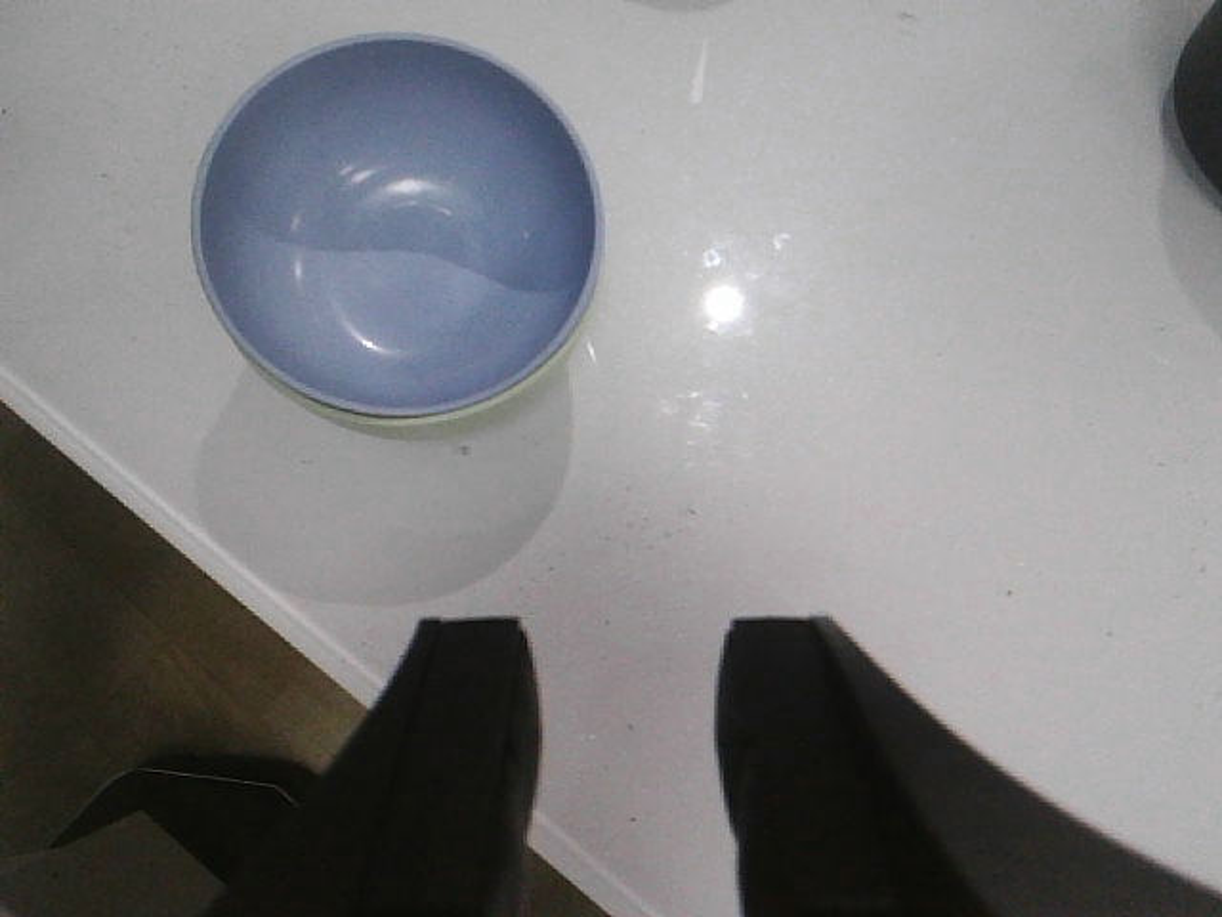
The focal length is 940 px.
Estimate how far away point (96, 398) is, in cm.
37.0
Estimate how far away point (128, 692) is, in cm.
107.3
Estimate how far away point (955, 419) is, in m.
0.37
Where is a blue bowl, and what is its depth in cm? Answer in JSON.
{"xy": [401, 228], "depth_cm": 37.3}
